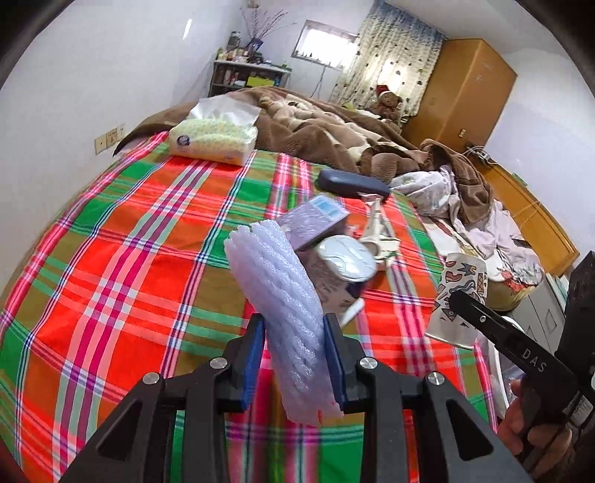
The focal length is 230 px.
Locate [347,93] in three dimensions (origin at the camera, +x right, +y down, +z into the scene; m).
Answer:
(0.564, -1.782, 1.921)

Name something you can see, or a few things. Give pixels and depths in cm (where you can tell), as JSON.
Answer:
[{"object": "tissue pack", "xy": [214, 137], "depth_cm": 30.0}, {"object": "white foam net sleeve", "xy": [277, 297]}, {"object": "purple carton", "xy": [312, 220], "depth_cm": 18.6}, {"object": "dark blue case", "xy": [351, 183], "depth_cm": 35.6}, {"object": "plaid tablecloth", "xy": [123, 268], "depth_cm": 16.3}, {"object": "wooden wardrobe", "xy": [457, 86]}]

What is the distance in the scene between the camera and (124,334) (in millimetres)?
129

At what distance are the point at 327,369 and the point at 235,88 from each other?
242.6 centimetres

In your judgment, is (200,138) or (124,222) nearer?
(124,222)

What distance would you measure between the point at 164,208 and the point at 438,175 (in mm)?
859

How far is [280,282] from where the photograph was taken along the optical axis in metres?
0.115

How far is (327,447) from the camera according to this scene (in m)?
0.121

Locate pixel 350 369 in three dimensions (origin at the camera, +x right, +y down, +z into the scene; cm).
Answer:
(2.0, 3.9, 7.4)

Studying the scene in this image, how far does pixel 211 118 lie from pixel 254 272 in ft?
1.070

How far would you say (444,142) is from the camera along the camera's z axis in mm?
1528

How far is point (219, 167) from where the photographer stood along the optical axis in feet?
1.042

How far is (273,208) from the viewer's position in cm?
28.2

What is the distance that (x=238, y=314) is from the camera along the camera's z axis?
0.175 metres

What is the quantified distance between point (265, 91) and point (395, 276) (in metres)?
1.364

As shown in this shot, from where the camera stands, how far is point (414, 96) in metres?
1.772

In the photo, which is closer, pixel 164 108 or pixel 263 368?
pixel 263 368

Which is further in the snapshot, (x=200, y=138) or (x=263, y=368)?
(x=200, y=138)
